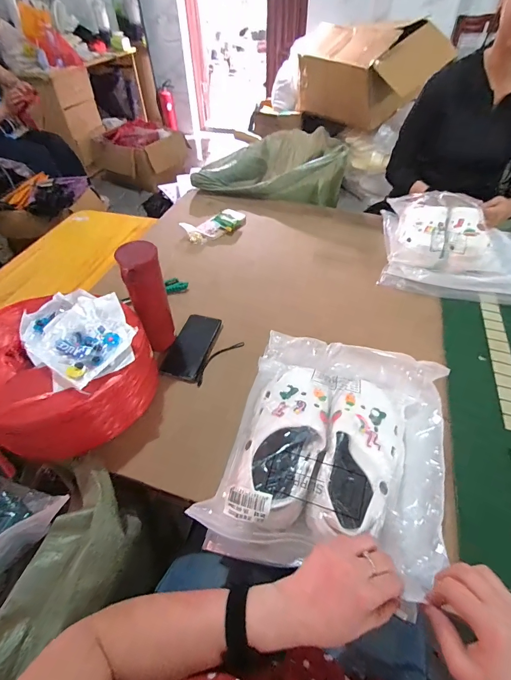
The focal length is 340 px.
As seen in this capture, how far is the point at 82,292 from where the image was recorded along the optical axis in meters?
0.572

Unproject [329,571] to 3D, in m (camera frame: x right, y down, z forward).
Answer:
(0.075, 0.235, 0.343)

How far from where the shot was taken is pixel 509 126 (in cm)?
99.8

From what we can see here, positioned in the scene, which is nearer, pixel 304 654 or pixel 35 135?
pixel 304 654

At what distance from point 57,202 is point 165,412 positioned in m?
1.731

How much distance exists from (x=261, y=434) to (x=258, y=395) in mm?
100

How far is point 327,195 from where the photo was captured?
1234 mm

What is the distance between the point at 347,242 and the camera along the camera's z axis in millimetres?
1014

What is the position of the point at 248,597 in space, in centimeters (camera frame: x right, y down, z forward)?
(-0.7, 26.9, 35.3)

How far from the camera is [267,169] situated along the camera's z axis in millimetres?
1340

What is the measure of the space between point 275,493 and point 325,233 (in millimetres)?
835

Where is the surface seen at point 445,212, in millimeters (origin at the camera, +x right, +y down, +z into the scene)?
(507, -342, 905)

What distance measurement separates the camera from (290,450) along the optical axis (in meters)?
0.438

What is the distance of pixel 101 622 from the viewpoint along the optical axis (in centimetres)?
34.2

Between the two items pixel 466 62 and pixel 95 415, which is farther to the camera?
pixel 466 62

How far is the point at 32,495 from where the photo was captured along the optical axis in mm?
506

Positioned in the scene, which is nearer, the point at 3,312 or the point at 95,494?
the point at 95,494

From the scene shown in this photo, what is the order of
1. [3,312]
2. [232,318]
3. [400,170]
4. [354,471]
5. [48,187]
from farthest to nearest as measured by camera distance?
1. [48,187]
2. [400,170]
3. [232,318]
4. [3,312]
5. [354,471]

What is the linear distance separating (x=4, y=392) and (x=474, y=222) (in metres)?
1.067

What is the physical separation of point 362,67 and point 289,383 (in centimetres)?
246.0

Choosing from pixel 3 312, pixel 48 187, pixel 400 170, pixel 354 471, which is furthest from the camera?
pixel 48 187

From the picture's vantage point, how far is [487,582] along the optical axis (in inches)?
13.38

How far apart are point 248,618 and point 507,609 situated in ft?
0.811
